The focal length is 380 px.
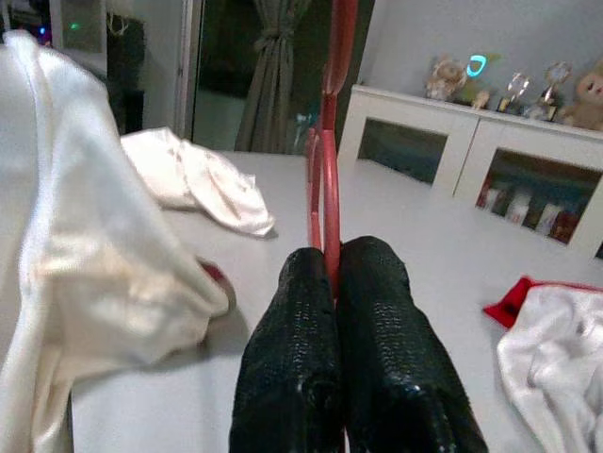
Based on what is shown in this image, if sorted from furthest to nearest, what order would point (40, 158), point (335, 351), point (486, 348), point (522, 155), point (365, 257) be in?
point (522, 155) → point (486, 348) → point (40, 158) → point (365, 257) → point (335, 351)

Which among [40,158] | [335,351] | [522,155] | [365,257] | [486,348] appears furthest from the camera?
[522,155]

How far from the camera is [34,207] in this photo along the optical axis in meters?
0.180

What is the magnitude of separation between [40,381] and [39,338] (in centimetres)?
2.9

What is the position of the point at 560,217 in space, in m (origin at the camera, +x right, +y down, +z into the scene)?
(0.723, -0.012, 1.049)

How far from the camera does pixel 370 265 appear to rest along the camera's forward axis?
0.080m

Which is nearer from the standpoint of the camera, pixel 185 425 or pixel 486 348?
pixel 185 425

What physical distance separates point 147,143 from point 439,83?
3.757 ft

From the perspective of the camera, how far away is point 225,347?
0.258 m

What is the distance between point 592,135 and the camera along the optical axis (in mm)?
915

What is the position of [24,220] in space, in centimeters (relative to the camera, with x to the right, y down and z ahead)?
(-13.1, -0.1, 17.9)

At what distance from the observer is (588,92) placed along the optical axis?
113.2 centimetres

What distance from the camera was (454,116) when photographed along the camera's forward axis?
1.049 m

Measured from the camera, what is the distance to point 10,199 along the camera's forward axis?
0.174 meters

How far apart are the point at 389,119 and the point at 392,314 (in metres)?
1.145

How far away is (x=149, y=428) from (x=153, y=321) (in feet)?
0.186

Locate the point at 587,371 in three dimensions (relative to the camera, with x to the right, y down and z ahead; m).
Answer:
(0.192, 0.100, 0.253)

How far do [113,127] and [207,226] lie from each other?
0.252 metres

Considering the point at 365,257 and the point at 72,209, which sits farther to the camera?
the point at 72,209

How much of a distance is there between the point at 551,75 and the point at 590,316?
1189mm

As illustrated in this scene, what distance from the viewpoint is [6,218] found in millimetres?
174

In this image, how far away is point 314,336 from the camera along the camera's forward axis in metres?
0.061

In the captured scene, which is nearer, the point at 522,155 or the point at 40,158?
the point at 40,158
